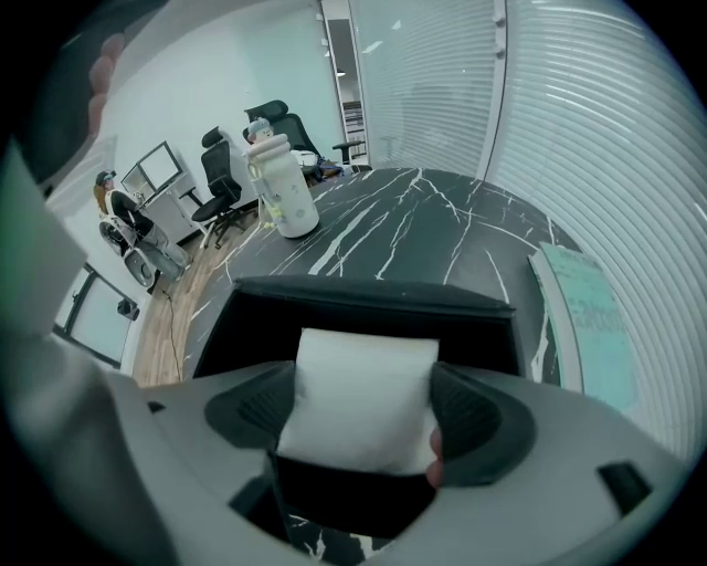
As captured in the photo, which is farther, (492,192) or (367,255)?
(492,192)

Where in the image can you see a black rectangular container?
(363, 295)

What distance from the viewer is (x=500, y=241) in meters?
0.22

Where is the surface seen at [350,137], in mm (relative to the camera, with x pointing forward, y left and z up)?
(1850, 97, 1994)

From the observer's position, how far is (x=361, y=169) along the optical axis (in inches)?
42.68

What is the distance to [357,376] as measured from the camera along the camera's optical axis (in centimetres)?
8.7

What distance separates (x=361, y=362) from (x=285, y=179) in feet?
0.82

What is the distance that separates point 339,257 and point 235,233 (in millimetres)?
2205

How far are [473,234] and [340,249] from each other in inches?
8.68

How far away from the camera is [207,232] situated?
181.5 cm

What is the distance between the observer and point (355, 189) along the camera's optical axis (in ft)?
1.23

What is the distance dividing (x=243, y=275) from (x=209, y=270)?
187.4cm

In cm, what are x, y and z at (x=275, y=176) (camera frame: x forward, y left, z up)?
(19.7, 11.5, 15.0)

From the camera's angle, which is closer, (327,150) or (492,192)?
(492,192)

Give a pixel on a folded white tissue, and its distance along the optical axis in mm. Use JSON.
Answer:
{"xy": [359, 376], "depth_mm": 87}

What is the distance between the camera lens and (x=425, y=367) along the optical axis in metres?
0.09

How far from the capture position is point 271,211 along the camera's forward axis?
0.24 meters

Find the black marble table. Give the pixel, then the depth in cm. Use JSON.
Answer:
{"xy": [442, 220], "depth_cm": 26.7}

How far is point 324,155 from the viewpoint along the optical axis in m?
1.82

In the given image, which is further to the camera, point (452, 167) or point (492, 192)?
point (452, 167)
